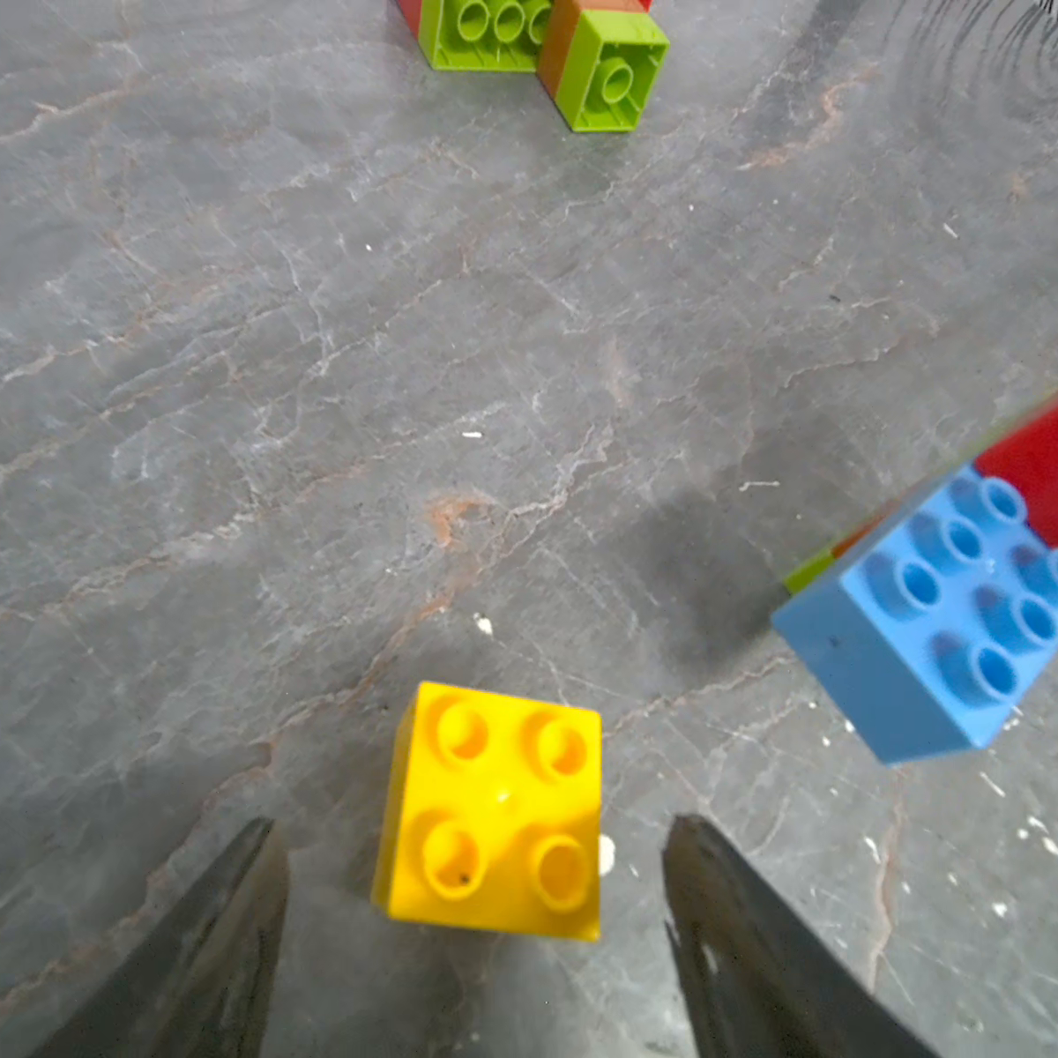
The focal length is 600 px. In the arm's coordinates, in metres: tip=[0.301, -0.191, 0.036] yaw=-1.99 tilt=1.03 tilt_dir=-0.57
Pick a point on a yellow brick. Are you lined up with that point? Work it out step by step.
Yellow brick: at (496, 816)
Spot straight below the gripper: (475, 867)
Gap right in the picture ~ 0.001 m
Gap up in the picture ~ 0.006 m
Picture right, in the arm's axes = (cos(yaw), sin(yaw)) = (cos(-1.99), sin(-1.99)) = (-0.407, -0.913)
Picture up, in the arm's axes = (-sin(yaw), cos(yaw)) = (0.913, -0.407)
Move = gap right * picture right + gap up * picture up = 0.001 * (-0.407, -0.913) + 0.006 * (0.913, -0.407) = (0.005, -0.003) m
New position = tip + move = (0.301, -0.191) + (0.005, -0.003) = (0.306, -0.194) m
Distance to move = sqrt(0.005**2 + (-0.003)**2) = 0.006 m
Lined up (within 0.02 m)? 0.006 < 0.02, so yes
